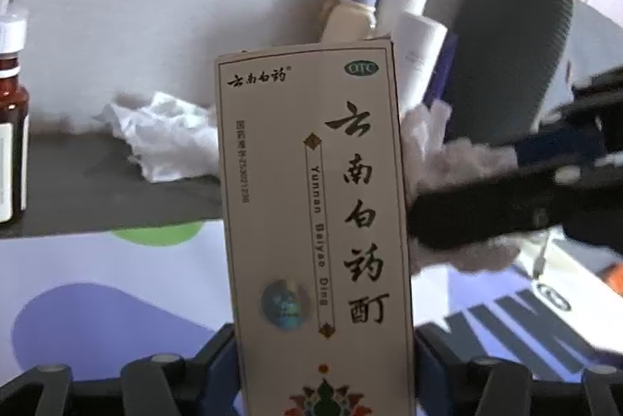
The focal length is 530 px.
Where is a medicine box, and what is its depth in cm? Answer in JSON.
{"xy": [320, 253], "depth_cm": 13.2}
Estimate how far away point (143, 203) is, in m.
0.36
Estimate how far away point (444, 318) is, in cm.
34.8
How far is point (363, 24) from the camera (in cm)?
46.1
